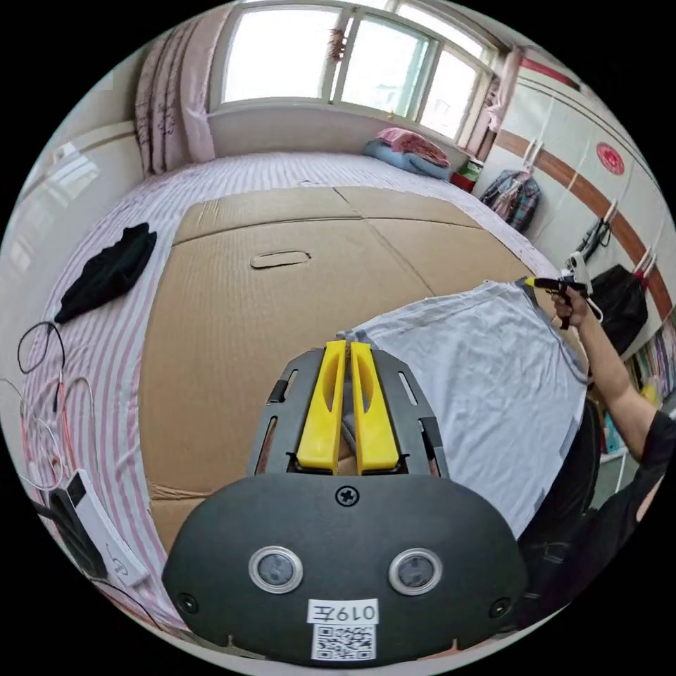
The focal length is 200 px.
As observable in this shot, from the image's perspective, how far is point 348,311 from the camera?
298mm

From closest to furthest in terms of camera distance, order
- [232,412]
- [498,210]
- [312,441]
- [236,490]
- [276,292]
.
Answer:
[236,490]
[312,441]
[232,412]
[276,292]
[498,210]

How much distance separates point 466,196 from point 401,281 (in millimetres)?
1509

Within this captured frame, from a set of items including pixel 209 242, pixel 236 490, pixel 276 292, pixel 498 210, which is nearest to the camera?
pixel 236 490

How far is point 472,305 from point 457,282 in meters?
0.080

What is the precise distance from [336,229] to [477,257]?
17.43 inches

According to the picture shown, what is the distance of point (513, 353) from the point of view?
302 mm

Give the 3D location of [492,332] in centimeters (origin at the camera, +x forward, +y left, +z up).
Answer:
(31.6, -29.3, 1.9)

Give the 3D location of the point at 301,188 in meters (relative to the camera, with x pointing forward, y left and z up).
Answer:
(0.550, 0.134, 0.525)

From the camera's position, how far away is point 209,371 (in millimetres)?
215

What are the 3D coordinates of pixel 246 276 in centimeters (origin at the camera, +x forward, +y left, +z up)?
(30.9, 16.1, 11.4)

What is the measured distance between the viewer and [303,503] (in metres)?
0.044

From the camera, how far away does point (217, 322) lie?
0.253 metres

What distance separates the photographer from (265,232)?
1.264ft

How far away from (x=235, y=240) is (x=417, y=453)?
1.541ft

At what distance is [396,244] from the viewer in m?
0.434

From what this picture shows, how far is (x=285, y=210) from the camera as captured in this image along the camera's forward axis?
17.61 inches

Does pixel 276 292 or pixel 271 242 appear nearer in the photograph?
pixel 276 292

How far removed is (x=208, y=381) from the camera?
208 mm

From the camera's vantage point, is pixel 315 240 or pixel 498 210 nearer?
pixel 315 240

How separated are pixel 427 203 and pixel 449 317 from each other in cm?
68.2

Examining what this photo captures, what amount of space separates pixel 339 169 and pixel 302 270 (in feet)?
3.137

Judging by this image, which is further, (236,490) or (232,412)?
(232,412)
